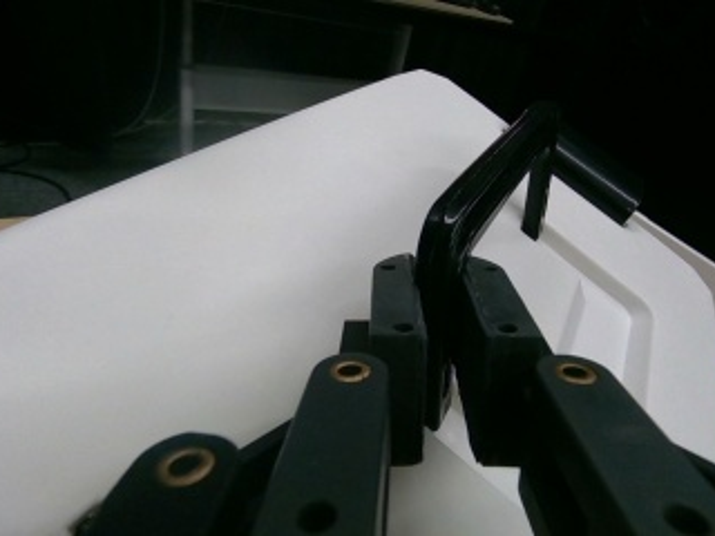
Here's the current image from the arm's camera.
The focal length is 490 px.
How far are the surface at 54,182 and the surface at 106,21 from each other? A rough figure will do. Don't use digits. -> Fifty centimetres
Please report the distance between the lens and the surface at 260,70. A rough figure will do. Don't use digits. -> One hundred sixty-seven centimetres
Please report the distance between the lens and the surface at 206,41. A rough figure will do. Don't use digits. -> One hundred fifty-four centimetres
Camera-to-surface at 54,182 range? A rough figure will do. Don't use digits. -> One hundred fifty-four centimetres
From the camera, how far is the surface at 443,246? A rough figure will do. Don't use digits. -> Ten centimetres
Please report the distance between the lens and the surface at 380,311. A rough figure will do. Don't use digits. -> Nine centimetres
Assess if the surface at 430,282 is at a larger distance from the camera than the surface at 106,21. Return a boolean. -> False
